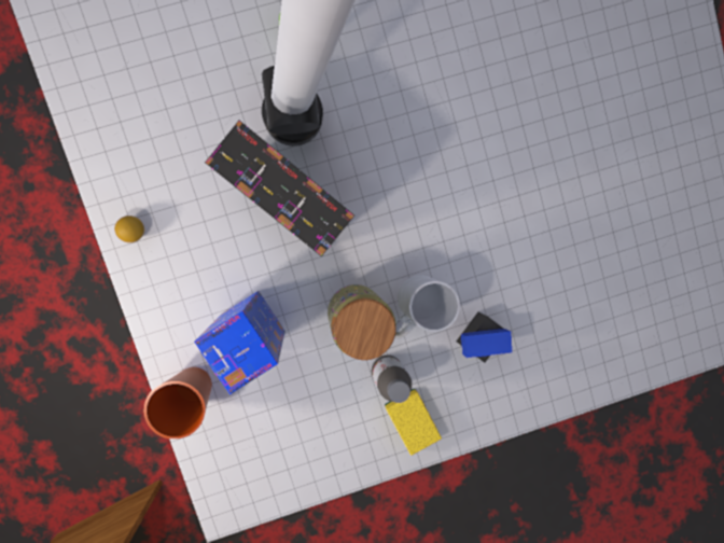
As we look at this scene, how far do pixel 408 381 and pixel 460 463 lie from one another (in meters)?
0.966

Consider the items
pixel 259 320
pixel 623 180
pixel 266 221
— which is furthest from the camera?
pixel 623 180

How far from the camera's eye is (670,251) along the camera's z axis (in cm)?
81.7

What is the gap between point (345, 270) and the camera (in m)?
0.759

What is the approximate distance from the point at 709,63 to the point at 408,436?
2.520 ft

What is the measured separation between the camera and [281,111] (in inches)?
23.90

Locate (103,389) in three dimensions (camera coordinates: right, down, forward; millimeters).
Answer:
(-738, 338, 1385)

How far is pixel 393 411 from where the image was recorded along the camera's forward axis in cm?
76.2

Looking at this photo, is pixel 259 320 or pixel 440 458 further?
pixel 440 458

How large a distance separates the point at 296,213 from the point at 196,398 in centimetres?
38.1

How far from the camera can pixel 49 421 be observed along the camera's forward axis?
137.5 centimetres

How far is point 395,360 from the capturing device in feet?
2.469

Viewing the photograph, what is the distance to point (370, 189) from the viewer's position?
2.469 ft

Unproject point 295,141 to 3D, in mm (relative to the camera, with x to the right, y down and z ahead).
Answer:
(-96, -187, 702)

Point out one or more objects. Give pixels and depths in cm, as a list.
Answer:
- mug (427, 305): 77.5 cm
- cup (179, 404): 72.3 cm
- bottle (391, 378): 69.1 cm
- block (486, 343): 73.0 cm

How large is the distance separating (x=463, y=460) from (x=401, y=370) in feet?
3.179

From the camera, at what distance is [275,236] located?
2.437 ft

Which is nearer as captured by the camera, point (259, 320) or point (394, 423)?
point (259, 320)
